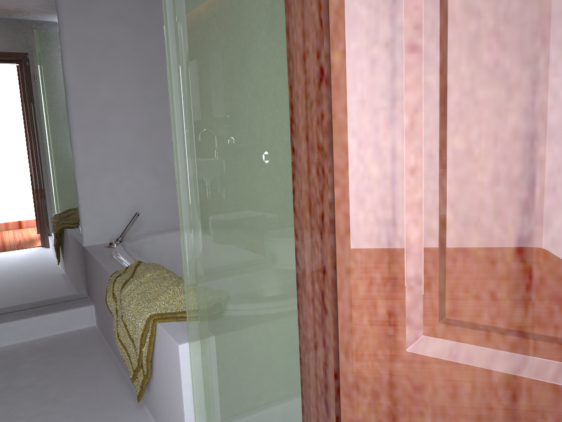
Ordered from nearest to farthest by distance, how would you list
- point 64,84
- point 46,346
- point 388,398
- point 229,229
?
point 388,398 < point 229,229 < point 46,346 < point 64,84

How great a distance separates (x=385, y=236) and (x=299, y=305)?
272 mm

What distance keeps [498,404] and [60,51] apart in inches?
116

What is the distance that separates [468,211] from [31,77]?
9.37ft

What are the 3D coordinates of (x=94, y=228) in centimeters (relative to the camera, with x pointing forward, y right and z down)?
(302, -116, 11)

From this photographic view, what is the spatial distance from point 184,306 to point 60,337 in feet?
4.59

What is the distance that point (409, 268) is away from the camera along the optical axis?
1.73ft

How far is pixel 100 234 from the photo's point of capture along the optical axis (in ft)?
9.98

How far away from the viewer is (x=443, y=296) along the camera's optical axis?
20.3 inches

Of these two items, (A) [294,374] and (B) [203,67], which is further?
(B) [203,67]

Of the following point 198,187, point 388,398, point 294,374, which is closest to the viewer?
point 388,398

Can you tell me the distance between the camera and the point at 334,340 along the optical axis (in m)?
0.64

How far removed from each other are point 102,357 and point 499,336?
2.35m

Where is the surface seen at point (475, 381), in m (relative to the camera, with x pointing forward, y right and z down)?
(0.51, 0.20, 0.18)

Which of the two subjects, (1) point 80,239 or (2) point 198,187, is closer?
(2) point 198,187

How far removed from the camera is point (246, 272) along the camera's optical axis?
3.78 feet

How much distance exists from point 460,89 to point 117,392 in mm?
2074

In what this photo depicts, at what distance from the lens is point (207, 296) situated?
140 cm

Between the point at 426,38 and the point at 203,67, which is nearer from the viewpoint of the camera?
the point at 426,38

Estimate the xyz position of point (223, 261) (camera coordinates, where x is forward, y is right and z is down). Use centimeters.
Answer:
(126, -15, 13)

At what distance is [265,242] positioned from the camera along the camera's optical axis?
1.05 m

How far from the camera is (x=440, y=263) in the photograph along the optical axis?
1.69 ft

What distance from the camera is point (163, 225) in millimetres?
3241
